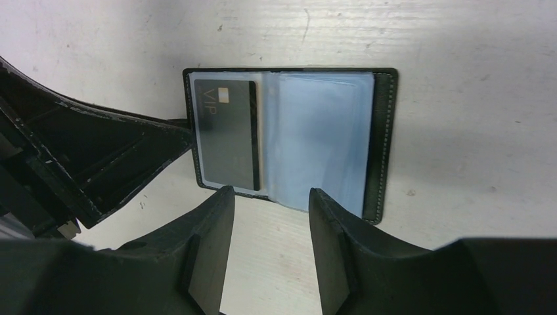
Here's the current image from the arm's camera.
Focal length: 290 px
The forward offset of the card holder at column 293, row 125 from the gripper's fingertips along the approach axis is 59 mm.
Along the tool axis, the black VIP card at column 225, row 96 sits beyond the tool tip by 87 mm.
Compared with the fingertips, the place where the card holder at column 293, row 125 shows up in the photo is higher.
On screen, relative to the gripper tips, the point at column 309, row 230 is lower.
